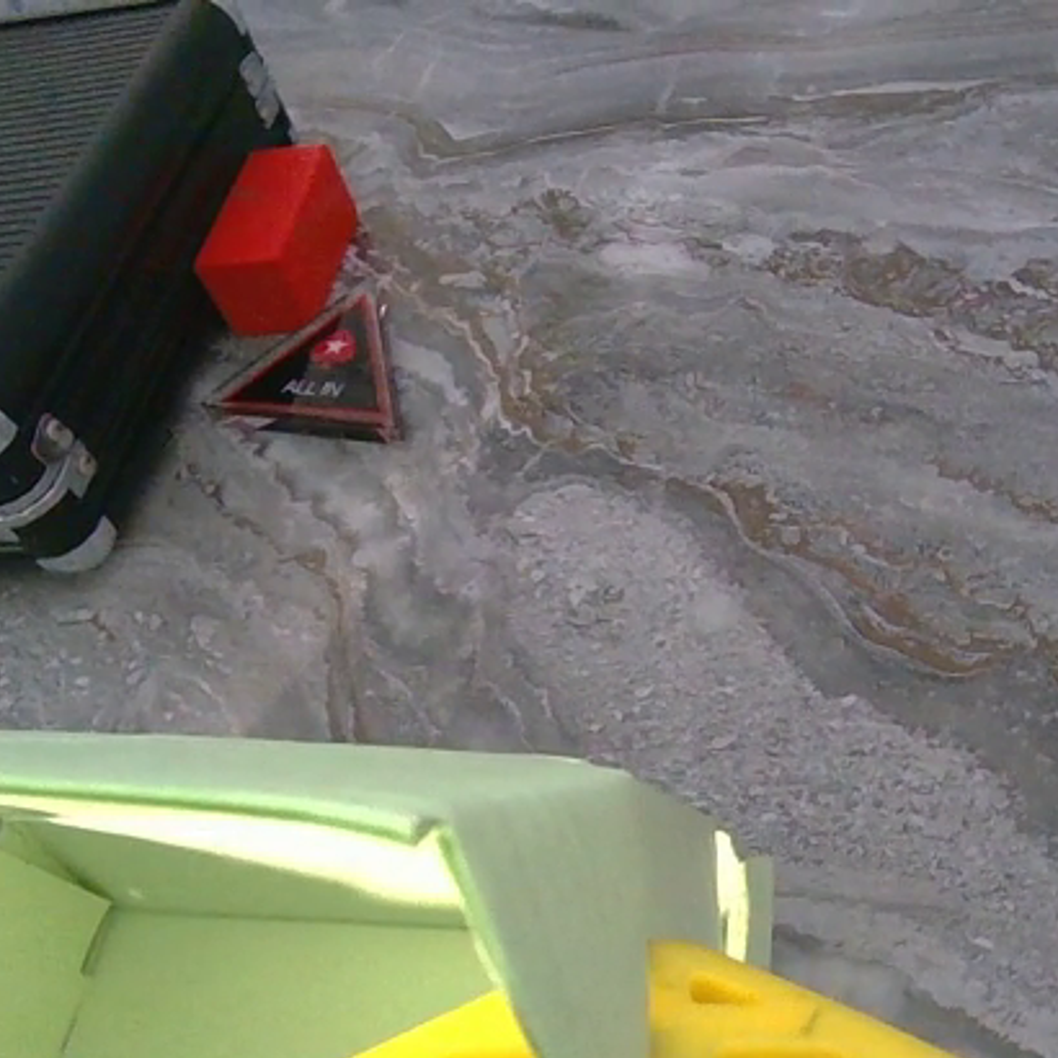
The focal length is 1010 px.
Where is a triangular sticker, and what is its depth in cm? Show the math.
Pixel: (323, 385)
Endpoints: (219, 393), (384, 366)
Apparent span = √((384 - 219)² + (393 - 366)²) = 167 px
True span ≈ 5.3 cm
Distance from the camera = focal length · true span / apparent span = 1010 · 5.3 / 167 = 32.1 cm
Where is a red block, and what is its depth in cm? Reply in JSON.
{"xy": [272, 256], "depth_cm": 30.8}
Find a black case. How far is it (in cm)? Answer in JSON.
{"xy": [14, 181], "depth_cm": 28.7}
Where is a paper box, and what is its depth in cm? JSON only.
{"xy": [163, 927], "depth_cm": 22.7}
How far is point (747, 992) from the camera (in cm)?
8.1
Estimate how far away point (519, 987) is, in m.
0.060
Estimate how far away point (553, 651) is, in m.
0.247
